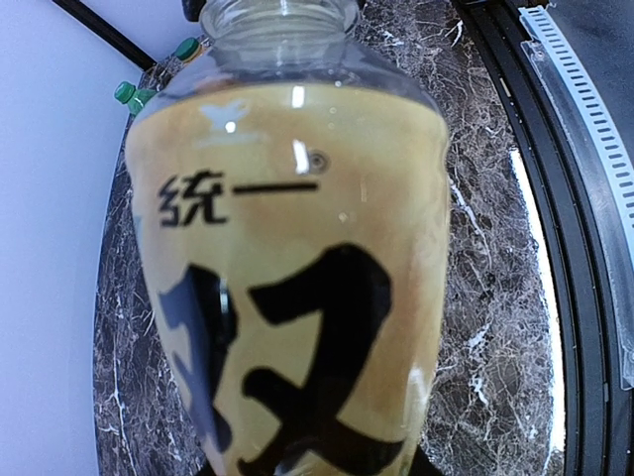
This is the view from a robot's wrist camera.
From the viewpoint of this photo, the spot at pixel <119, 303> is 20.3 in away.
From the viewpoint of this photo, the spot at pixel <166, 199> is 1.9 in away.
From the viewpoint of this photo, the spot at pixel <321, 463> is 1.9 in away.
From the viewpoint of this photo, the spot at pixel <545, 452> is 8.4 in away.
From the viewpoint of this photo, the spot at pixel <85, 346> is 21.1 in away.
